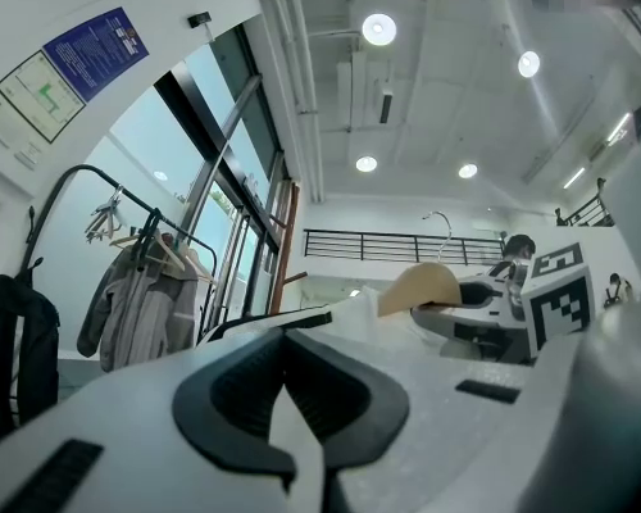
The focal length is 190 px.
> How far from the camera would you say the spot at pixel (407, 210) is?
roughly 5.71 meters
> What's the camera depth reading for the spot at pixel (458, 267)?
roughly 5.05 meters
> how much deeper in the frame is the spot at pixel (460, 189) than the spot at pixel (230, 60)
roughly 4.09 meters
> I'd like to know the distance between the spot at pixel (139, 194) and the spot at pixel (460, 189).
roughly 7.75 meters
> What depth does the camera see the spot at pixel (323, 69) at?
roughly 2.85 meters
> Give the depth of the spot at pixel (139, 194) relative to the camera.
roughly 0.86 meters
> Along the viewing direction, how far away is the spot at pixel (378, 95)?
roughly 3.01 meters
> need distance the spot at pixel (407, 210) to the spot at pixel (378, 95)
roughly 3.48 meters
